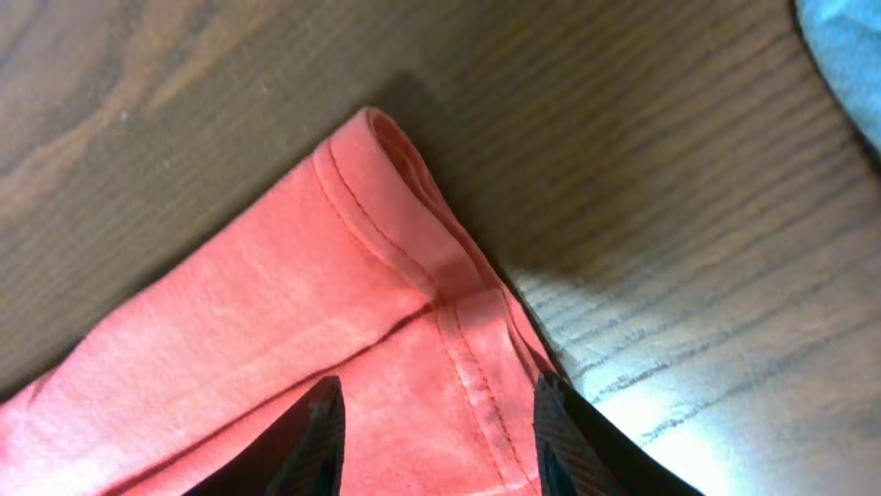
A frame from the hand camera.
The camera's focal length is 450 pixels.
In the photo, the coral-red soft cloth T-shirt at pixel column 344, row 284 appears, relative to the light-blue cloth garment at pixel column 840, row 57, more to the left.
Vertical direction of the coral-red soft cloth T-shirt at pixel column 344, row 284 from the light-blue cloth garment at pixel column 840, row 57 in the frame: down
